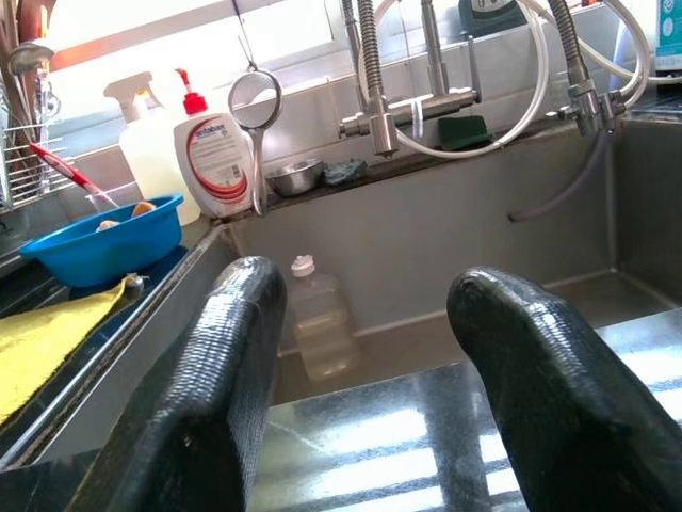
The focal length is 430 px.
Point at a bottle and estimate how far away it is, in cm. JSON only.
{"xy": [327, 346], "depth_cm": 56.8}
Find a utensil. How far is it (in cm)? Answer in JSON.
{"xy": [254, 98], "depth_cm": 58.3}
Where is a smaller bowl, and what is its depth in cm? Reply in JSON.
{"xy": [296, 178], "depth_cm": 56.9}
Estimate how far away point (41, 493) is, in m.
0.164
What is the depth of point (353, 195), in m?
0.573
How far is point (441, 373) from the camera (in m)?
0.159
